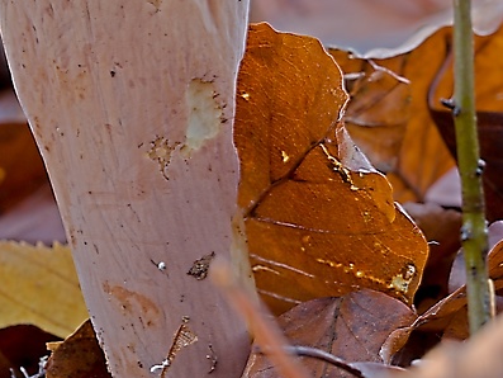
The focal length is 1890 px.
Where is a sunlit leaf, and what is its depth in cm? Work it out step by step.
Pixel: (313, 182)
Edges: (257, 24), (351, 291)
Apparent size = √((351 - 257)² + (291 - 24)²) = 283 px
Actual size ≈ 6.0 cm
Depth = focal length · actual size / apparent size = 1890 · 6.0 / 283 = 40.1 cm
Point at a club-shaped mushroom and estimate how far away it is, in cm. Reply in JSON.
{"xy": [134, 55], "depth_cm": 36.3}
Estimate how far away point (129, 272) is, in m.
0.380
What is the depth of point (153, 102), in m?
0.367
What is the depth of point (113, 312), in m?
0.384
